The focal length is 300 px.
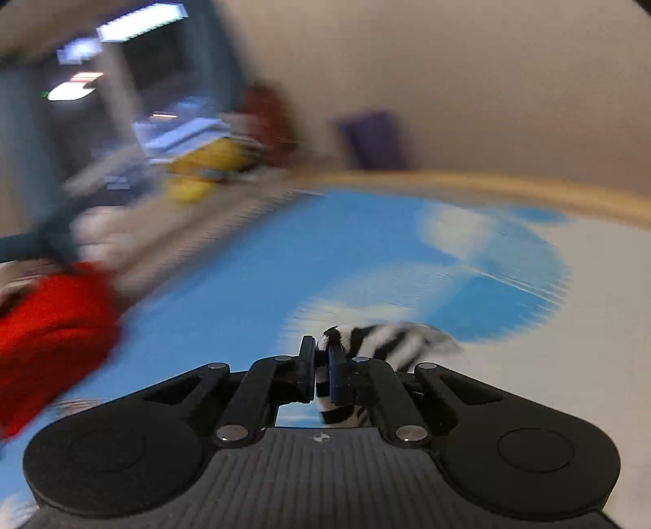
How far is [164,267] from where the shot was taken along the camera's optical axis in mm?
1075

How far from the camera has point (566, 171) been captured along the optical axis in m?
0.634

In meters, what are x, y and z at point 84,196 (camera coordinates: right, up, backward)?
(-1.588, 0.518, -1.495)

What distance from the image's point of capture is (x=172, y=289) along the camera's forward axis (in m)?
0.863

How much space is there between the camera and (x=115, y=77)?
4.819 feet

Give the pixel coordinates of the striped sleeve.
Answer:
[378,337]

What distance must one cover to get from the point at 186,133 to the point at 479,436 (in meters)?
2.194

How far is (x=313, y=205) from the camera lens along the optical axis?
38.88 inches

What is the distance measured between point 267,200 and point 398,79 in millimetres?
721

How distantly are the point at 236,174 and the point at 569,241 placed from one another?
121.8 cm

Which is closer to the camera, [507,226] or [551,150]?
[507,226]

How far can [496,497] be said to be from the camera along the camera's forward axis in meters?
0.035

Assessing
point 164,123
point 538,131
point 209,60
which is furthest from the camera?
point 164,123

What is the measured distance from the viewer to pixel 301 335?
1.424 feet

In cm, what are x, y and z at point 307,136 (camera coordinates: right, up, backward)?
(-7.1, 60.3, -122.6)

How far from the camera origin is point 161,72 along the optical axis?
62.82 inches

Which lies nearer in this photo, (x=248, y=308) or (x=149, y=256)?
(x=248, y=308)

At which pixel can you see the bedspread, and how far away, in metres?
(366, 252), 0.571 metres

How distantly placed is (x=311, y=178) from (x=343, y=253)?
0.754 m
